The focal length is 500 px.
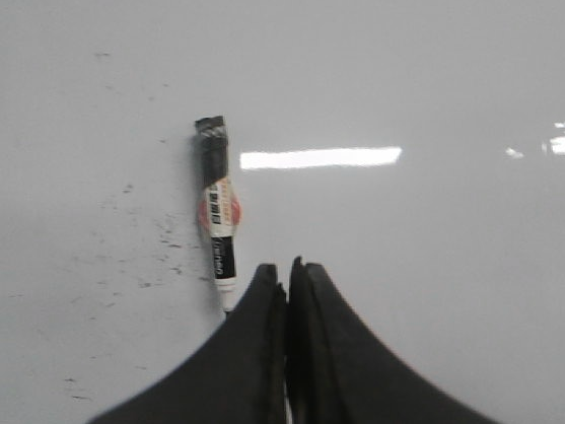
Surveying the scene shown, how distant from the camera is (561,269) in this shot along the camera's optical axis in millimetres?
396

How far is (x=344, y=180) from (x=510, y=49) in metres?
0.165

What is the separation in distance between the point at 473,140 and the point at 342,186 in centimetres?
10.9

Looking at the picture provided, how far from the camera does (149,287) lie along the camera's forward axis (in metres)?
0.355

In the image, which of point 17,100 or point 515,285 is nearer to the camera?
point 17,100

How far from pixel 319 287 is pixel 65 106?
295mm

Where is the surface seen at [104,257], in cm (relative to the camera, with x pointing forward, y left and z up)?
(35.1, 12.3, -3.1)

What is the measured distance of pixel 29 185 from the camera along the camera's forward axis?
0.342 metres

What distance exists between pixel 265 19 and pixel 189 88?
7.4 centimetres

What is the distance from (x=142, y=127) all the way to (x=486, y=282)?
0.283 m

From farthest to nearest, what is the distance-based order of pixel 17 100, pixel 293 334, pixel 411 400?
pixel 17 100
pixel 293 334
pixel 411 400

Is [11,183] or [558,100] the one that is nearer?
[11,183]

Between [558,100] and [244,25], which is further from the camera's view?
[558,100]

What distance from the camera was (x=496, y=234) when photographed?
38.8 cm

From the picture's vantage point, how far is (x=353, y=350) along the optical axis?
0.269ft

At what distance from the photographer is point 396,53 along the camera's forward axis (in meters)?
0.366

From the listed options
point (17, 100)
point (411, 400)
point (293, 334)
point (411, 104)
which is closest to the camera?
point (411, 400)

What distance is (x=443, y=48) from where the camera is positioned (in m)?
0.371

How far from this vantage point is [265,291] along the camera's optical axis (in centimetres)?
10.8

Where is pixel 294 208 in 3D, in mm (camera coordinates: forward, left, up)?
(366, -9, 3)

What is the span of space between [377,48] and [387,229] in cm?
13.6

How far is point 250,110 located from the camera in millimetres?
356

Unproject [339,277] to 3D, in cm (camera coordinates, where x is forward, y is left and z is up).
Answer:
(37.3, -4.2, -4.9)
